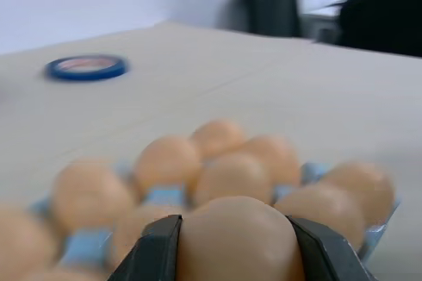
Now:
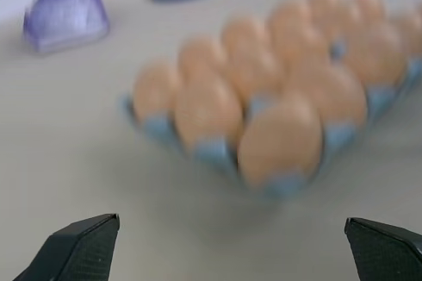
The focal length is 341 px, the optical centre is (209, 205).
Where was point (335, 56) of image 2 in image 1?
hidden
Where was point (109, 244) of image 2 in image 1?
on the gripper
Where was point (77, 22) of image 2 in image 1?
out of view
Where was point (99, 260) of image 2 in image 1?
on the gripper
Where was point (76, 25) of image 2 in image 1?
out of view
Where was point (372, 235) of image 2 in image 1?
on the gripper
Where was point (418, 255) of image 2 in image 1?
on the gripper
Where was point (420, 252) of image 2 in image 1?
on the gripper
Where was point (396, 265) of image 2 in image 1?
on the gripper
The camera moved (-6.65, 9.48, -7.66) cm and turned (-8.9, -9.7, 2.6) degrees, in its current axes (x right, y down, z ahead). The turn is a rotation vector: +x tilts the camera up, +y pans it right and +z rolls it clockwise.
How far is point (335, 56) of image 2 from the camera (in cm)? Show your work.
Match in image 1: hidden, so can't triangulate
Depth ≈ 21.7 cm
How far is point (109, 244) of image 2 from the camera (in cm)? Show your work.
Match in image 1: it moves with the camera, so can't triangulate
Depth ≈ 9.4 cm
